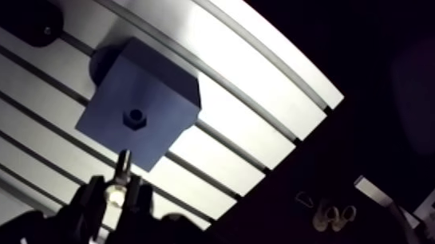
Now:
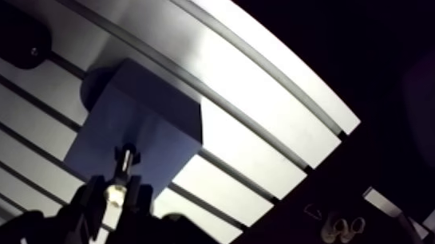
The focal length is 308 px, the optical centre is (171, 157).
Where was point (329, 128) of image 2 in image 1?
[315, 103]
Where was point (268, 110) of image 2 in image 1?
[259, 85]
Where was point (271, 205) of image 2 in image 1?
[263, 175]
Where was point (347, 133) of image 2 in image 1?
[332, 108]
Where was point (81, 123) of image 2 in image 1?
[89, 97]
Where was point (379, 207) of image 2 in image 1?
[370, 196]
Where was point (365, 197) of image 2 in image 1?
[356, 185]
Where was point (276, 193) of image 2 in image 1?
[267, 163]
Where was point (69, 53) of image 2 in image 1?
[79, 32]
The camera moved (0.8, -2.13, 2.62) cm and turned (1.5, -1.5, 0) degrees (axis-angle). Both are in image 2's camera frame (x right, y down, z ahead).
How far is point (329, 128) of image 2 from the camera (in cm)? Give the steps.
Match in image 1: (315, 103)
Lens distortion: too large to triangulate
Depth ~ 26.6 cm
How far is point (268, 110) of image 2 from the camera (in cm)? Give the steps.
Match in image 1: (259, 85)
Lens distortion: too large to triangulate
Depth ~ 25.8 cm
